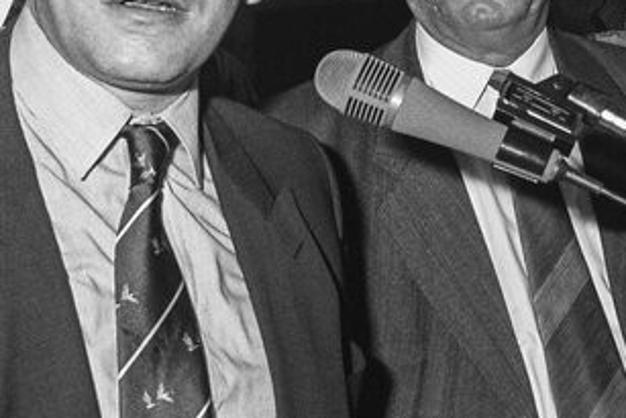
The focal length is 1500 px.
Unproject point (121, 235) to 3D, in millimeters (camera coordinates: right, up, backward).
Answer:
(-193, -26, -1554)

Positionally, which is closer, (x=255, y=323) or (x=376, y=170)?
(x=255, y=323)

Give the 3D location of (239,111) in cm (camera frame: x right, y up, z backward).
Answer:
(-9, 12, -188)

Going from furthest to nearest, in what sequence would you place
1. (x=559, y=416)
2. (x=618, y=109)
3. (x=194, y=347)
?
1. (x=559, y=416)
2. (x=194, y=347)
3. (x=618, y=109)

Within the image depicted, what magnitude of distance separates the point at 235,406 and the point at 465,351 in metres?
0.58

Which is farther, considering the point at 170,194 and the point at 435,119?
the point at 170,194

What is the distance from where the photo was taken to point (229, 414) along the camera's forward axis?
5.28ft

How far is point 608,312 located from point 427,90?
3.40 feet

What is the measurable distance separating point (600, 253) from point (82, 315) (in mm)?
997

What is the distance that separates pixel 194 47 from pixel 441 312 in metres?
0.68

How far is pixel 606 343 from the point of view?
2.16m

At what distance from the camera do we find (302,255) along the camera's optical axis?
1748 millimetres

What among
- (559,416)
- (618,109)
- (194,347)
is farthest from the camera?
(559,416)

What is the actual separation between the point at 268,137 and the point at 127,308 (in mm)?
424

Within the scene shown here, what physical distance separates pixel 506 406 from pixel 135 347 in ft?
2.42

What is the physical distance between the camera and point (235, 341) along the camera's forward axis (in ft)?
5.40

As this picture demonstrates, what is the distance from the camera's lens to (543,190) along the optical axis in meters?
2.26

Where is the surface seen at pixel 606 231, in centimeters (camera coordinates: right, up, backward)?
(45, -4, -228)

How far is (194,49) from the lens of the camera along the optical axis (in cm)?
163

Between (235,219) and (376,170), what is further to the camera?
(376,170)

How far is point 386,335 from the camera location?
2148 mm

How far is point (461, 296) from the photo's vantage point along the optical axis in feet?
7.02

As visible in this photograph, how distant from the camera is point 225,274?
1682mm
